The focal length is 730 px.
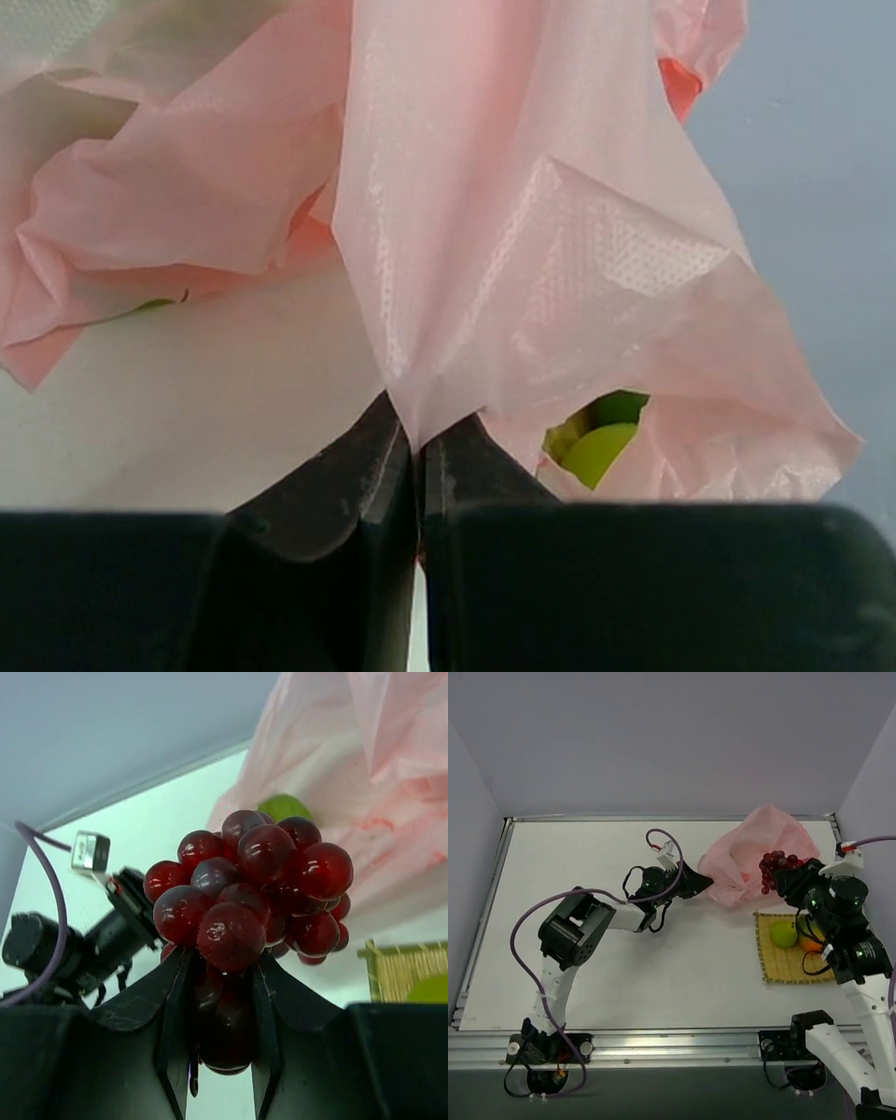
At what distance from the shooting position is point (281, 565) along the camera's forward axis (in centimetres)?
4.3

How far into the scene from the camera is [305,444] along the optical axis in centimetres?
24.2

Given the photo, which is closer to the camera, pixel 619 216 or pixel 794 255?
pixel 619 216

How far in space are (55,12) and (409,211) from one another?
0.461ft

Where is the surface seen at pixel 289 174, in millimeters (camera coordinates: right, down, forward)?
(-45, -47, 207)

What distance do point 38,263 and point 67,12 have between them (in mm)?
68

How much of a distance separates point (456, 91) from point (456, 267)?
2.7 cm

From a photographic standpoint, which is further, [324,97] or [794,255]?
[794,255]

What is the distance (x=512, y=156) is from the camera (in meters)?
0.109

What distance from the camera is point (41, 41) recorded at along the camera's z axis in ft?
0.599

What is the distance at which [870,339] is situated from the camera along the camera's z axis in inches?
22.58

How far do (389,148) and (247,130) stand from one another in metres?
0.106

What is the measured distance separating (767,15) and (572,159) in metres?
0.504

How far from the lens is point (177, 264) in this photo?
200mm

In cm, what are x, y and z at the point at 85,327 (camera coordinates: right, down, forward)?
(-9.3, -0.2, 18.5)

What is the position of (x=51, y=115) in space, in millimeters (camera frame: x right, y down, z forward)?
(-101, -56, 182)

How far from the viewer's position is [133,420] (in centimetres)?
19.0

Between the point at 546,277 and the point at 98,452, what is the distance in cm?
12.7

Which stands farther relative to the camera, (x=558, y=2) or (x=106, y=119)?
(x=106, y=119)

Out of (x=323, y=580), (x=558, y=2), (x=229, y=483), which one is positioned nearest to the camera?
(x=323, y=580)

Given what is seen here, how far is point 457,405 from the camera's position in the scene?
0.385 ft

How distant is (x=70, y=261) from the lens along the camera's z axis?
0.596 ft

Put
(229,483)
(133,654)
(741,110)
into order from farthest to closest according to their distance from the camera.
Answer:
(741,110) > (229,483) > (133,654)
